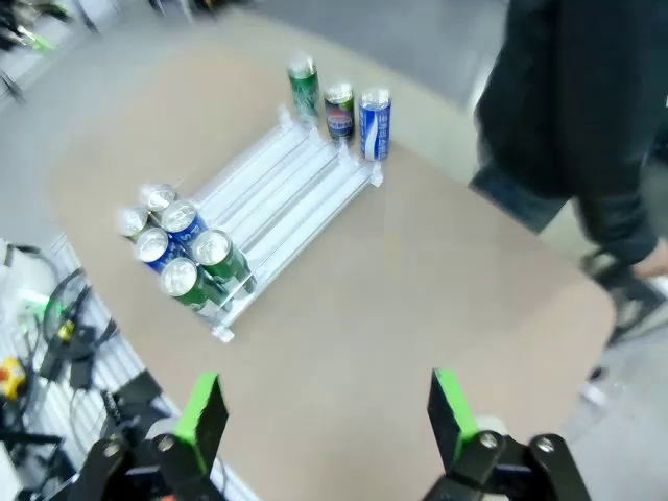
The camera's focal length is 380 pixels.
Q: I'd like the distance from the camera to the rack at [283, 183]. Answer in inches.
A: About 26.1 inches.
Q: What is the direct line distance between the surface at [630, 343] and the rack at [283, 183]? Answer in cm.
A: About 160.9 centimetres.
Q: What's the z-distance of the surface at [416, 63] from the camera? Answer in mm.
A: About 2058 millimetres.
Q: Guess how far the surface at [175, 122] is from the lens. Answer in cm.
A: About 77.0 centimetres.
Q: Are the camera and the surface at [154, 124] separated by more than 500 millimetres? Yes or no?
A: Yes.
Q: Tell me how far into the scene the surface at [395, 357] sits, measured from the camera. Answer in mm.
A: About 528 millimetres.
